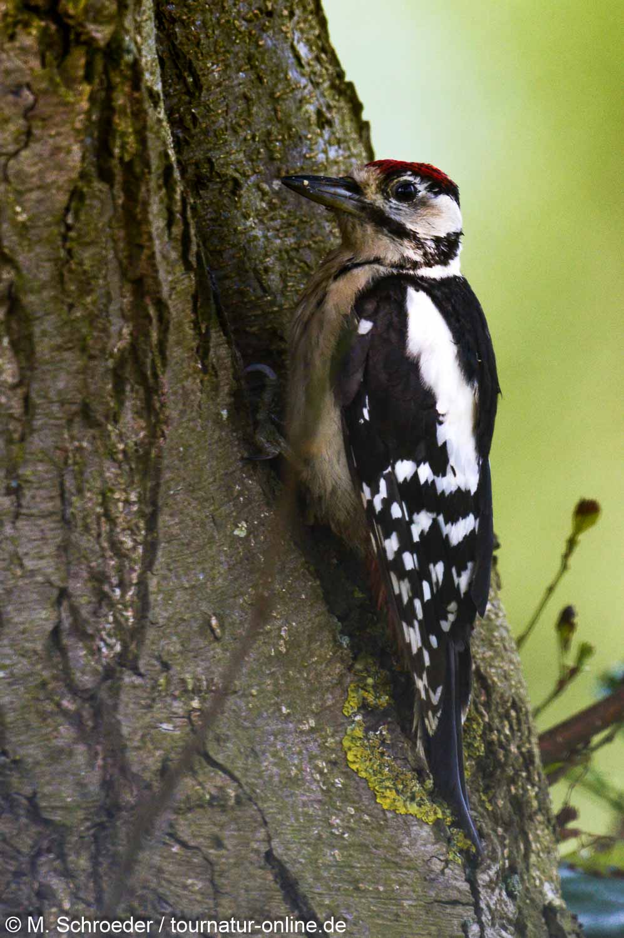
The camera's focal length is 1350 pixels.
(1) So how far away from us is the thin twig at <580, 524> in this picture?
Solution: Roughly 408 mm.
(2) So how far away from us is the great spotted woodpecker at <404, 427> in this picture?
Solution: Roughly 396 mm.
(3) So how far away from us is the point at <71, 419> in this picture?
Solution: Roughly 313 mm.
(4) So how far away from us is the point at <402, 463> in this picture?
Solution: Roughly 396 mm.
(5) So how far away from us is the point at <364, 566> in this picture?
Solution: Roughly 395 mm.
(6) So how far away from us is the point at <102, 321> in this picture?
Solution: Roughly 308 mm.
